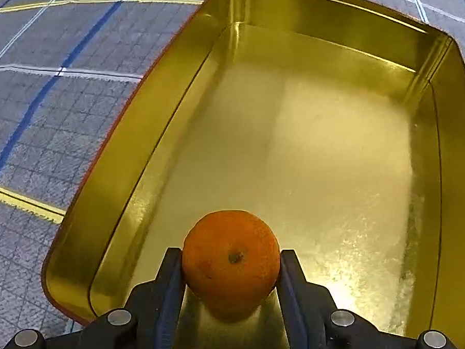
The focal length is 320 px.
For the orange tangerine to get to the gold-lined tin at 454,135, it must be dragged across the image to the right.
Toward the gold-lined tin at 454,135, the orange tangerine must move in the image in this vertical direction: up.
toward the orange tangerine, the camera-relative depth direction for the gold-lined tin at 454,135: closer
